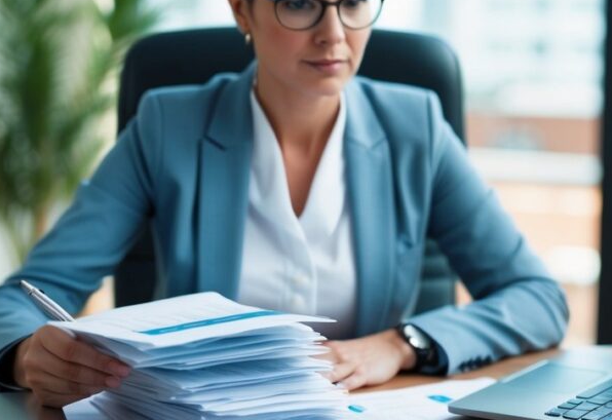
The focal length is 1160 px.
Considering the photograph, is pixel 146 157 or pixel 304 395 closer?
pixel 304 395

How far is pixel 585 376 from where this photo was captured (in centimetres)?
129

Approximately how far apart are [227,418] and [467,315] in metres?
0.54

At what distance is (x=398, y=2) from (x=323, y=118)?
105 inches

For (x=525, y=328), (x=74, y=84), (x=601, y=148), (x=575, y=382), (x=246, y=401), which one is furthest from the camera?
(x=74, y=84)

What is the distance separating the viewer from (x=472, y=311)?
148 centimetres

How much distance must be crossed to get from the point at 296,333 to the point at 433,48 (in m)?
1.01

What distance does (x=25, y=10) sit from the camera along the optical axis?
4057 mm

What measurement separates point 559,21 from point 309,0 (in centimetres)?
267

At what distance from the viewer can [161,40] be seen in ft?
6.39

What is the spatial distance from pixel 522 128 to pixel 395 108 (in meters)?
2.60

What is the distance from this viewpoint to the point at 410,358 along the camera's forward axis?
54.0 inches

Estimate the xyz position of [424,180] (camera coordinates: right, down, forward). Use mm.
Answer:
(176, -44, 1722)

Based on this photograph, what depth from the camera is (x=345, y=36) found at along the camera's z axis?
5.25ft

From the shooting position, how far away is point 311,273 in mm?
1665

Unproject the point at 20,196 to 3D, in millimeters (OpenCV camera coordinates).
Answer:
(-1002, -46, 4084)

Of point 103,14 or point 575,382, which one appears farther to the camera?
point 103,14

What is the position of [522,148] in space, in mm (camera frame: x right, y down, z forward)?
(801, -228, 4292)

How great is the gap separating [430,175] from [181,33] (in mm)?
527

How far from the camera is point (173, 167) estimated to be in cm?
164

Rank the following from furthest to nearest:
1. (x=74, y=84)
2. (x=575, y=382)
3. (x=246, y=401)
(x=74, y=84) > (x=575, y=382) > (x=246, y=401)

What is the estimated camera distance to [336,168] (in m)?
1.72

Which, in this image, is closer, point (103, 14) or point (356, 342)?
point (356, 342)
